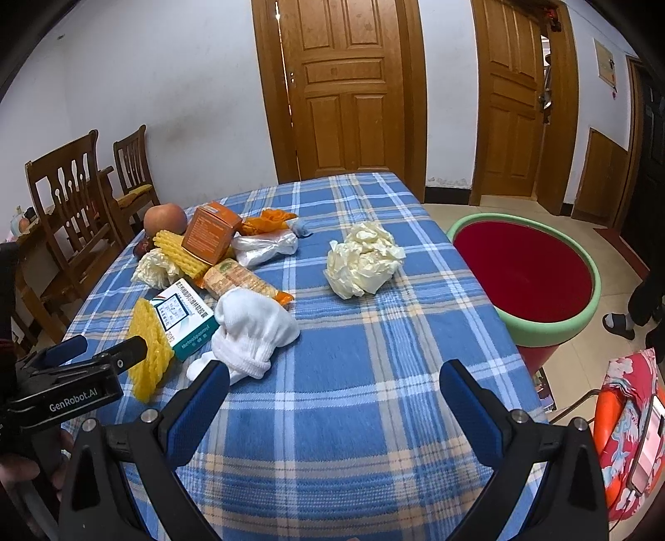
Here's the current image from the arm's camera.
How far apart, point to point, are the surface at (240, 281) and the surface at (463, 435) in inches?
8.5 inches
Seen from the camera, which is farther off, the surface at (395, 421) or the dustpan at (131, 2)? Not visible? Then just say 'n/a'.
n/a
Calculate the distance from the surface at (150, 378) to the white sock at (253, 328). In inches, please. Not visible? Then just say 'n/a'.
3.9 inches
